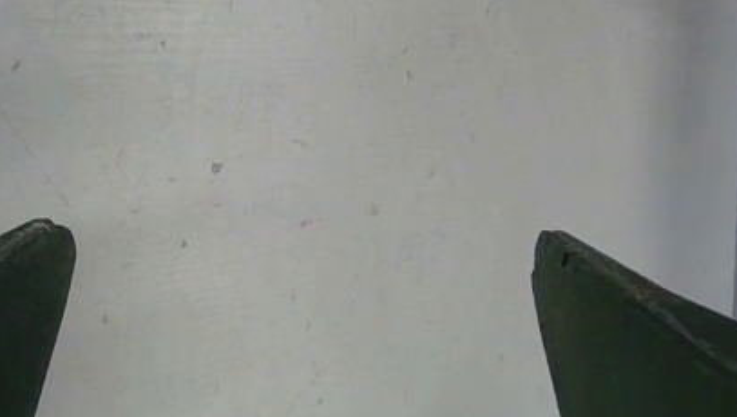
The camera is separated from the point at <118, 184> by two hundred sixty-eight millimetres.
The distance from the camera to the point at <696, 263> minus the distance to the point at <498, 71> comes out to two hundred thirty-five millimetres.
In camera coordinates, the point at <337, 361> has a depth of three hundred sixty-one millimetres.
The distance from the camera to the point at <513, 298> is four hundred sixty-four millimetres.
From the lens, the point at <201, 252> is about two hundred ninety-eight millimetres away.
In camera coordinates, the point at <100, 171> has a depth of two hundred sixty-three millimetres.
